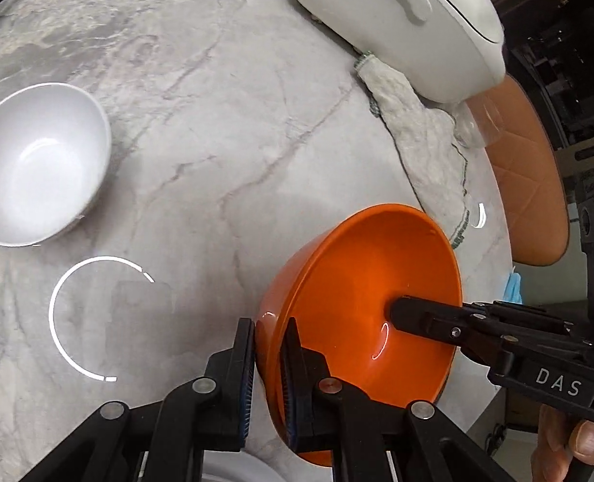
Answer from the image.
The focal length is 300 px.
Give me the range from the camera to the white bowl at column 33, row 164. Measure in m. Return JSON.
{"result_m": 0.153}

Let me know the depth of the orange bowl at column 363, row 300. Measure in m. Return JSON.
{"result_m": 0.147}

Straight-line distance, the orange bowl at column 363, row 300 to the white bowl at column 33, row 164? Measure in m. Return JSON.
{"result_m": 0.241}

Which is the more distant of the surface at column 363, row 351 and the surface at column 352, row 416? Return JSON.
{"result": "surface at column 363, row 351"}

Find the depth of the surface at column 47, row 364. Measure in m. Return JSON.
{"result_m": 0.137}

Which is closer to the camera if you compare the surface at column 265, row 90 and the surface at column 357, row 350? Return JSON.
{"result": "surface at column 357, row 350"}

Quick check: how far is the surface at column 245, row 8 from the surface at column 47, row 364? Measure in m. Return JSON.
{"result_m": 0.404}

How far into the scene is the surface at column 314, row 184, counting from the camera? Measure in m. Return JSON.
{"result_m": 0.269}

